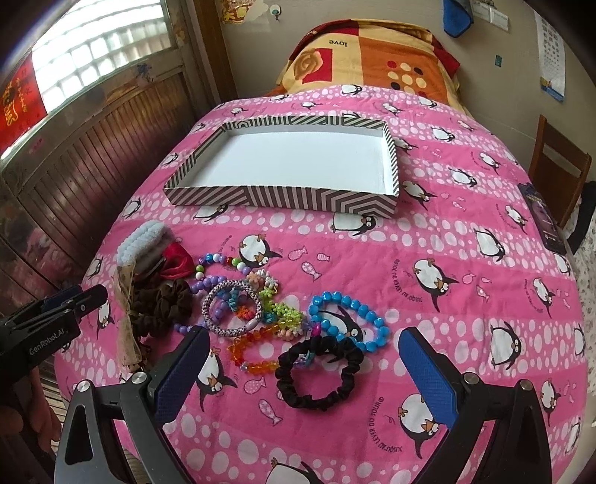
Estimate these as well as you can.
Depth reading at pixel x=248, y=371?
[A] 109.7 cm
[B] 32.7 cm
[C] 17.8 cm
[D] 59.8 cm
C
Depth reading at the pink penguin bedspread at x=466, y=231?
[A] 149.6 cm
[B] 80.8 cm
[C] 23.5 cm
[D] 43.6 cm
C
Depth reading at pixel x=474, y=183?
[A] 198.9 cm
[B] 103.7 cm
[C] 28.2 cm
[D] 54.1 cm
C
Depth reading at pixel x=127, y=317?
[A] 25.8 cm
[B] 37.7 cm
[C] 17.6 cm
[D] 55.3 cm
C
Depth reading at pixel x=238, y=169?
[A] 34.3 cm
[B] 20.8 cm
A
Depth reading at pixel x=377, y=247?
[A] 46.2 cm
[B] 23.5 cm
B
